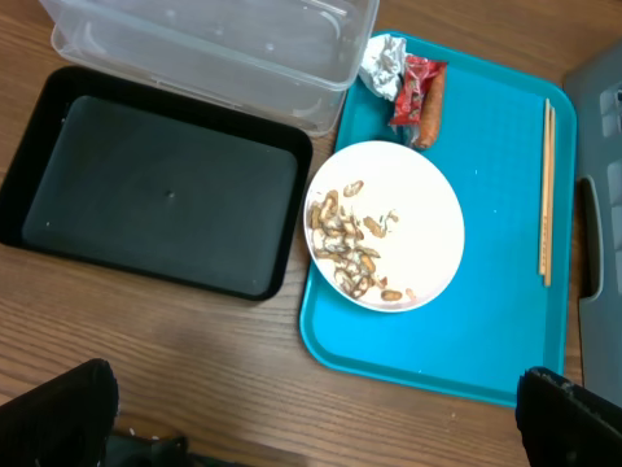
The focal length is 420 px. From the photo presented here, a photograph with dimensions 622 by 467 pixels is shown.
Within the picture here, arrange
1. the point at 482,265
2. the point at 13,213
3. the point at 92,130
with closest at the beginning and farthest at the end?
the point at 13,213 < the point at 92,130 < the point at 482,265

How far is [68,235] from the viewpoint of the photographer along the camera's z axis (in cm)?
41.9

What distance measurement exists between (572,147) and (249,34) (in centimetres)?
43.2

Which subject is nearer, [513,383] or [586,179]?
[513,383]

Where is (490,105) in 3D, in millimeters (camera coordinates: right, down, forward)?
(232, -165, 538)

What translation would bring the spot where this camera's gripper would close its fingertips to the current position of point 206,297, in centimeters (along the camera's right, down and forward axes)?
(-10.6, 3.1, 33.3)

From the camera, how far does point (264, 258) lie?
44.7 centimetres

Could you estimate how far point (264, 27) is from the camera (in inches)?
19.98

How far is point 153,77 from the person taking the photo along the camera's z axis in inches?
18.36

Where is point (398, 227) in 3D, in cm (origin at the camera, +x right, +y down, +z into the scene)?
(9.6, -0.6, 46.3)

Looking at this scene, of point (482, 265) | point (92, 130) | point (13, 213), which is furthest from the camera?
point (482, 265)

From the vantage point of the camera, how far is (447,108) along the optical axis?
0.526m

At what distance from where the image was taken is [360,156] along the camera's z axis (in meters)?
0.460

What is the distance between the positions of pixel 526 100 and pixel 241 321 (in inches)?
18.14

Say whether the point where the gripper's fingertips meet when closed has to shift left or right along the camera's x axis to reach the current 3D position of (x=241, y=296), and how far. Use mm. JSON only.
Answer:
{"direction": "left", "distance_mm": 71}

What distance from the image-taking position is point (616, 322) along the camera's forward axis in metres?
0.438

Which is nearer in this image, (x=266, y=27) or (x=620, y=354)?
(x=620, y=354)

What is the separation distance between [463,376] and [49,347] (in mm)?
418

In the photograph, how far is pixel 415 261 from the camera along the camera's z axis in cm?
45.9

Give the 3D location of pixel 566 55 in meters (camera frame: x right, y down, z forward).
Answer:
(0.362, -0.252, 0.584)

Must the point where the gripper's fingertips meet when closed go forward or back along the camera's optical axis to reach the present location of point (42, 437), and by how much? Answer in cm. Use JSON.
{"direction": "back", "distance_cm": 2.4}

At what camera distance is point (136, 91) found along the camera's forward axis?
0.448 meters

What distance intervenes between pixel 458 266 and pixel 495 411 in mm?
164

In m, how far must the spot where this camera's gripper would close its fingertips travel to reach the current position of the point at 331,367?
0.344

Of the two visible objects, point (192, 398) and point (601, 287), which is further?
point (601, 287)

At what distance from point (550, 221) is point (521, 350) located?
165 millimetres

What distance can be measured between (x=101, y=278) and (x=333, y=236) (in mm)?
234
